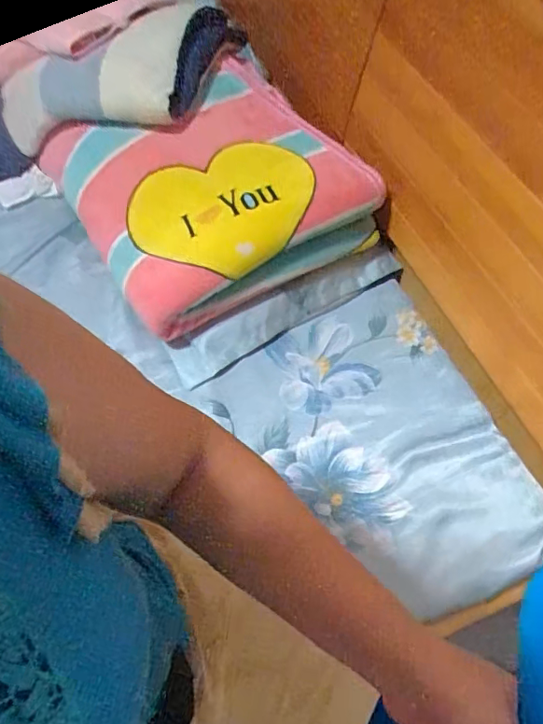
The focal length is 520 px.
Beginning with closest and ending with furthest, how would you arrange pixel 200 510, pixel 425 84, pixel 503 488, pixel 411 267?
pixel 200 510 < pixel 425 84 < pixel 503 488 < pixel 411 267

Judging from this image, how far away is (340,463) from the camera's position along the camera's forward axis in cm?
71.9

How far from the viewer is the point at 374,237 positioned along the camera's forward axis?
2.801 ft

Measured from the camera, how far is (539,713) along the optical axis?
0.909 ft

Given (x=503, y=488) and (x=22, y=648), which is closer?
(x=22, y=648)

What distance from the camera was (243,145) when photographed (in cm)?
82.1

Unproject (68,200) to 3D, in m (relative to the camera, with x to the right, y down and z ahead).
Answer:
(-0.366, -0.292, 0.943)

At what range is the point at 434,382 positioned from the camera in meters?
0.798

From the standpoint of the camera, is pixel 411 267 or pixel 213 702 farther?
pixel 411 267

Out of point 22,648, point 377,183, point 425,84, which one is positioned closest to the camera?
point 22,648

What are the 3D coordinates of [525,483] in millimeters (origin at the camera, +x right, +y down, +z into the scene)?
(347, 166, 714)

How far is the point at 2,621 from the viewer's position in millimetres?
221

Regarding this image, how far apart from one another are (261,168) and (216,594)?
0.594m

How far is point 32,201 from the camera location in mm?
978

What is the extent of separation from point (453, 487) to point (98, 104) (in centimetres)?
79.5

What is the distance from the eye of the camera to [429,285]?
0.897m

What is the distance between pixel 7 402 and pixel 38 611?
0.314 feet

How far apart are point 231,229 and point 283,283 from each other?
111 millimetres

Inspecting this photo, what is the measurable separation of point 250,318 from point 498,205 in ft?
1.266

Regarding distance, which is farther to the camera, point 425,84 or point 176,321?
point 176,321

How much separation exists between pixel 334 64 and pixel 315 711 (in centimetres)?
71.3

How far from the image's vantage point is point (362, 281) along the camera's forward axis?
0.878 m

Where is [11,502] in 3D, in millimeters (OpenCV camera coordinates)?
(-110, 59, 221)
